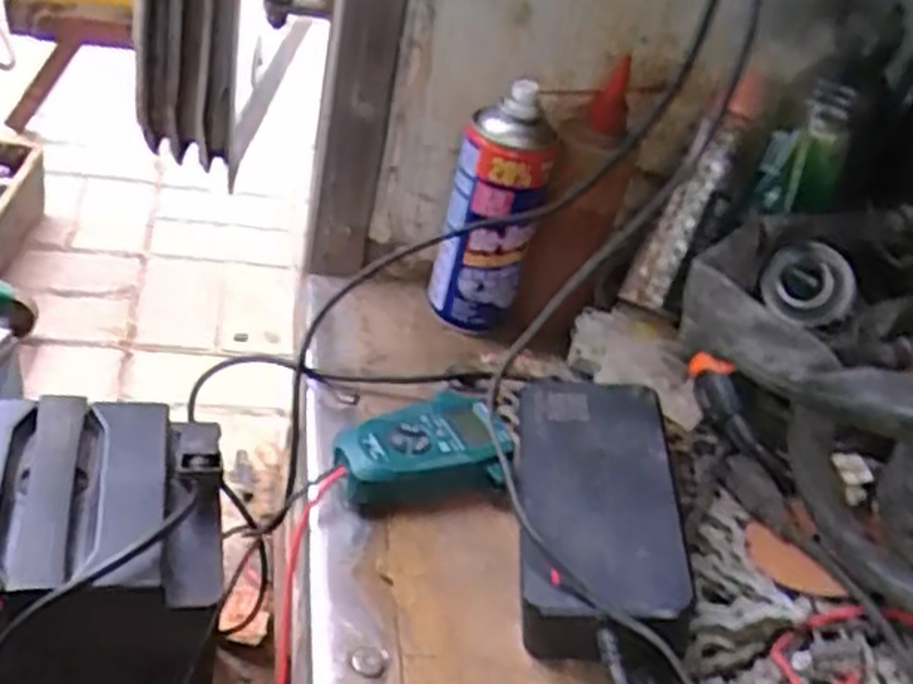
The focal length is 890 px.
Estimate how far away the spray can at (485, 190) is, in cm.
64.0
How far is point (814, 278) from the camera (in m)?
0.54
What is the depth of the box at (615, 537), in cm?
50.7
